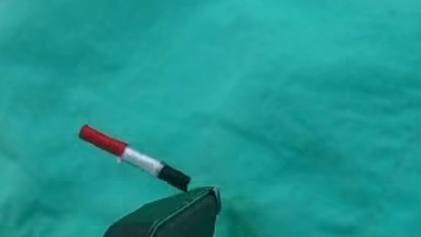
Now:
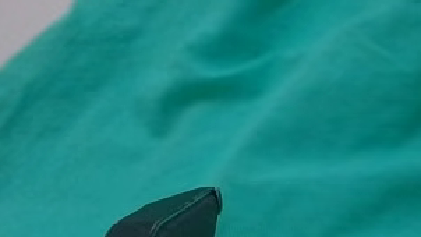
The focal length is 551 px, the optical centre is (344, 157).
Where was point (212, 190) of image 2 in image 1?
on the gripper
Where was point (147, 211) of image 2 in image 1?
on the gripper
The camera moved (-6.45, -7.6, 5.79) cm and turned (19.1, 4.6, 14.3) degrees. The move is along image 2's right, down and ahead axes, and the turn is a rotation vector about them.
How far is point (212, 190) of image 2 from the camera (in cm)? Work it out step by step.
Match in image 1: it moves with the camera, so can't triangulate
Depth ≈ 10.0 cm
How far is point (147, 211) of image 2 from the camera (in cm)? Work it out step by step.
Match in image 1: it moves with the camera, so can't triangulate
Depth ≈ 8.4 cm
